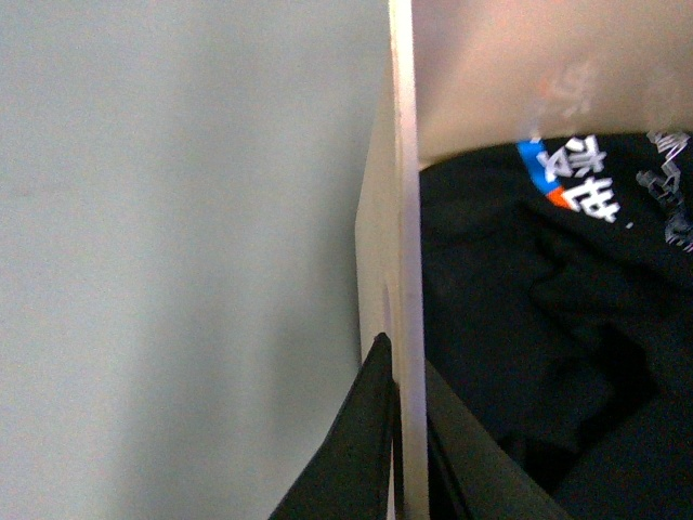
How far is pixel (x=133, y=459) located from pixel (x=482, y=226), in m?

0.280 m.

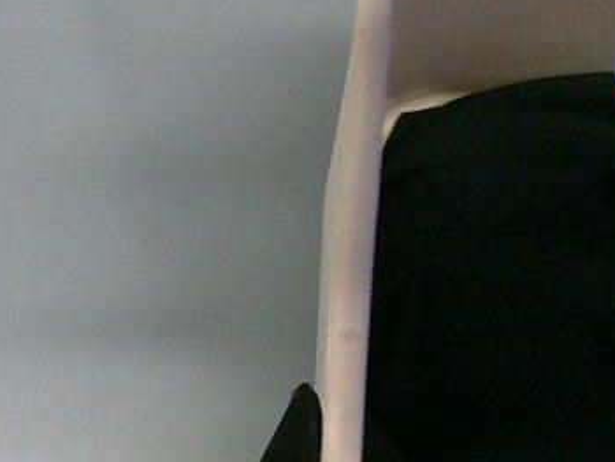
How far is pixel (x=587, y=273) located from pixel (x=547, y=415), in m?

0.053 m.

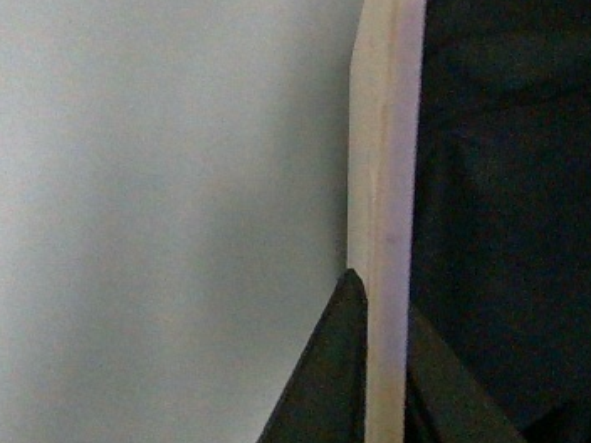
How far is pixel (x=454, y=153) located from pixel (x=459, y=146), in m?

0.003 m.

